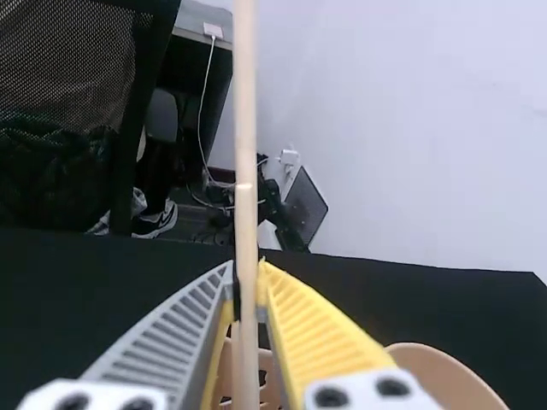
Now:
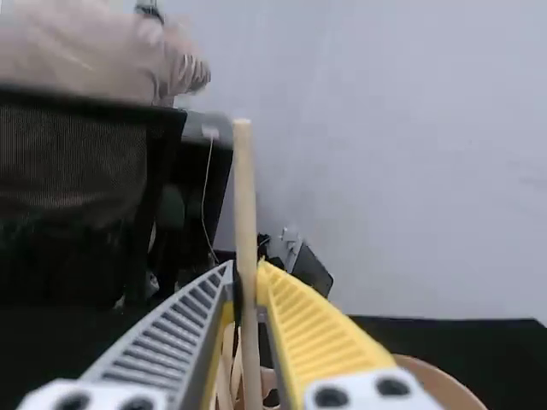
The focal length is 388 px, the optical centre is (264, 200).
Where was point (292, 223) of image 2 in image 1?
[292, 145]
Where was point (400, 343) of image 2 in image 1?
[396, 288]
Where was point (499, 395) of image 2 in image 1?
[492, 351]
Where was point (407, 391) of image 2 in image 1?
on the gripper
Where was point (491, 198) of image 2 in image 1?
[516, 140]
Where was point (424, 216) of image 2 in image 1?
[436, 152]
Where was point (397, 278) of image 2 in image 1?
[394, 213]
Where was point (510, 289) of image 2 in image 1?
[515, 238]
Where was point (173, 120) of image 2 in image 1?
[165, 7]
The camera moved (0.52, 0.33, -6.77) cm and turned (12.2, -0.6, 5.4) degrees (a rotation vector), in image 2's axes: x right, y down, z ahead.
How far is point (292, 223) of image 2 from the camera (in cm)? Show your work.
Same point in image 1: (292, 145)
Lens distortion: small
With the camera's turn undone = (292, 145) rotated by (-12.2, 0.6, -5.4) degrees = (294, 225)
Disparity in x = 294 - 292 = 2 px, too small to triangulate
Depth by eye ≈ 169.9 cm
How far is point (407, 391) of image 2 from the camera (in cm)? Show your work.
Same point in image 1: it moves with the camera, so can't triangulate
Depth by eye ≈ 7.4 cm
